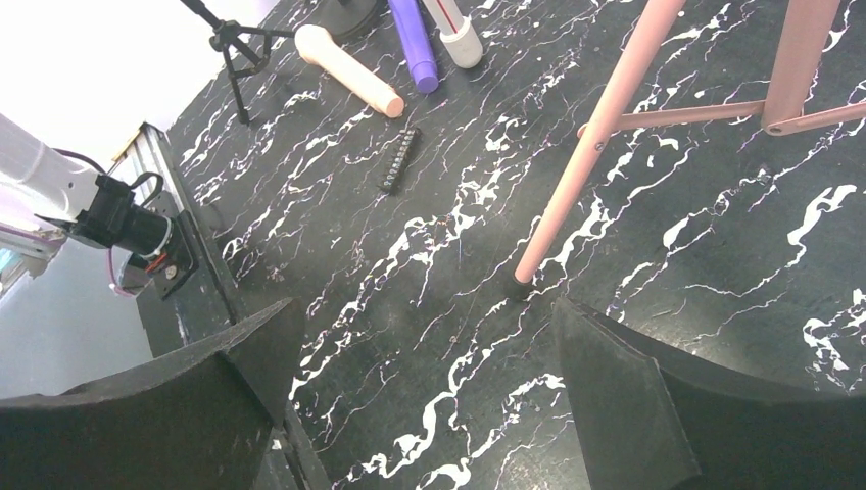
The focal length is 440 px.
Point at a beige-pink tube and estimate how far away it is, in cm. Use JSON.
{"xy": [320, 51], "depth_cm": 56.5}
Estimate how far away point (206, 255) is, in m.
0.59
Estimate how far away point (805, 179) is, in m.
0.30
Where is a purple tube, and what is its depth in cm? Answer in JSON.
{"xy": [425, 68], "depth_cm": 47.9}
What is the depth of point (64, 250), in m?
0.80
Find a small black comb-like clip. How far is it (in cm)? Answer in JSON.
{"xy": [406, 140], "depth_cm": 47.6}
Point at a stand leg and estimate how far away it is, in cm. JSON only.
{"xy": [590, 145], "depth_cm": 23.4}
